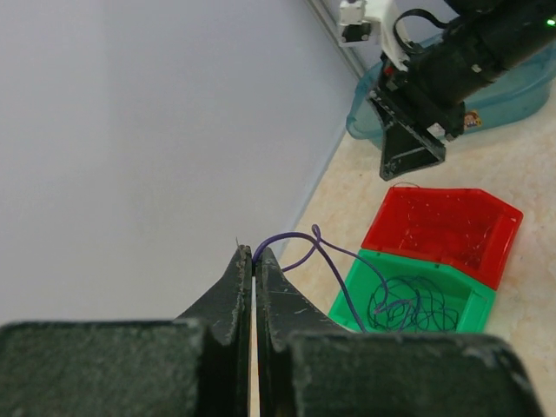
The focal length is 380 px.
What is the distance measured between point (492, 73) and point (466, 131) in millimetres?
397

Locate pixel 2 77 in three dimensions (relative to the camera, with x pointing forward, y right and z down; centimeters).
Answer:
(49.9, -38.8, -18.4)

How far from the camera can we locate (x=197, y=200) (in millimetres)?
714

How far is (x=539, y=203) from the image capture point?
0.545m

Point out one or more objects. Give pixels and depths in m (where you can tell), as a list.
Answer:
- dark purple cable (329,261)
- green bin (481,300): 0.482 m

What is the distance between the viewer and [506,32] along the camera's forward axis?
0.981 feet

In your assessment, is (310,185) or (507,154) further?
(310,185)

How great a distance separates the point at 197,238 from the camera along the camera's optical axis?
71.9cm

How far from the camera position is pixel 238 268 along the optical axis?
0.388 feet

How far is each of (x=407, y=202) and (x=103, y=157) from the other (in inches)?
19.62

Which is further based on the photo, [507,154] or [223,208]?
[223,208]

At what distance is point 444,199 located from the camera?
565 mm

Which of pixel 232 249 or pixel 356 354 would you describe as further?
pixel 232 249

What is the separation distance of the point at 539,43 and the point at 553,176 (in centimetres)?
33.1

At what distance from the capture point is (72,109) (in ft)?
1.841

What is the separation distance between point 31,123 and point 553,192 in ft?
2.471

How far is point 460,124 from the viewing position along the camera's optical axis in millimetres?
367

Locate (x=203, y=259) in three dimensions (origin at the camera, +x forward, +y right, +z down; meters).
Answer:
(0.729, -0.147, 0.100)
